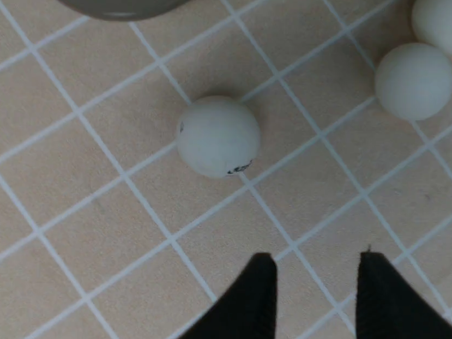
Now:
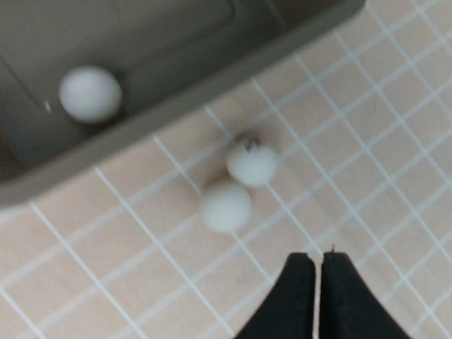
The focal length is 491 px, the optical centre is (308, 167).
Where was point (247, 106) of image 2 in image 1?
out of view
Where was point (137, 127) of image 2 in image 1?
out of view
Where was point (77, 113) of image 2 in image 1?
out of view
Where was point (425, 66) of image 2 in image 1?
out of view
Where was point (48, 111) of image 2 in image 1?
out of view
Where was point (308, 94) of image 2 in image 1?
out of view
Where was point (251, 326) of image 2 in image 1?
on the gripper
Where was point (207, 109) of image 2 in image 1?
out of view
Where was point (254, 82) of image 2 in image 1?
out of view
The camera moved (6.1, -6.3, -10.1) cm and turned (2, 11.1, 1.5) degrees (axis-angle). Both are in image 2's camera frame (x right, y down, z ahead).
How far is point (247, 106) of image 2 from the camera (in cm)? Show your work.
Same point in image 1: out of view, so can't triangulate
Depth by eye ≈ 40.4 cm
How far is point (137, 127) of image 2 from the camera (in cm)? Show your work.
Same point in image 1: out of view, so can't triangulate
Depth by eye ≈ 28.4 cm
